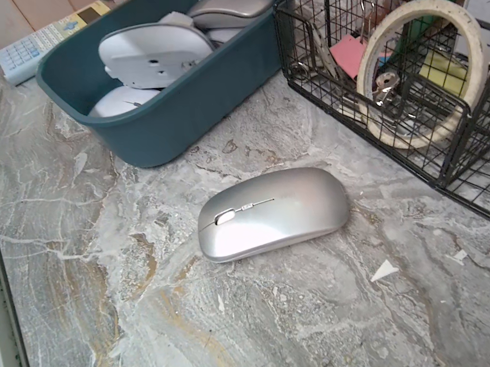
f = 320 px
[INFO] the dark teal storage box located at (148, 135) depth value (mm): 264
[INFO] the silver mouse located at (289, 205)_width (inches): 2.2
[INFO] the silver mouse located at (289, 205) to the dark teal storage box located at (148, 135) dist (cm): 13.1
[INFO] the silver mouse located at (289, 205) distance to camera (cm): 22.7
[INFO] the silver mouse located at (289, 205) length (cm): 11.0
